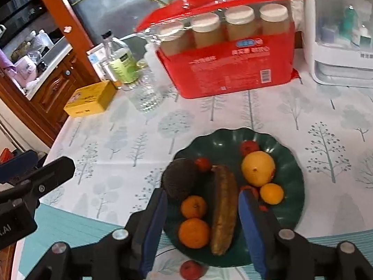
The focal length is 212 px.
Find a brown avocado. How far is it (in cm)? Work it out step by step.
Position in the image: (181, 181)
Edges: (170, 162), (191, 194)
Size in pixels = sqrt((191 - 170)^2 + (194 - 162)^2) = 38 px
True size: about 6.2 cm
Depth = focal length * true size / size in pixels = 212 * 6.2 / 38 = 34.6 cm
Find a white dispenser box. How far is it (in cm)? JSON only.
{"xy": [358, 38], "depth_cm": 30.7}
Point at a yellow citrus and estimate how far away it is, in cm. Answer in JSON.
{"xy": [258, 168], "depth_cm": 30.7}
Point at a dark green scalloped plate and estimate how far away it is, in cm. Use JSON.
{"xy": [288, 174], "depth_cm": 31.8}
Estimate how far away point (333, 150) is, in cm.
33.5
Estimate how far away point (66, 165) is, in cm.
14.0
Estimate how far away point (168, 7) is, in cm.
35.9
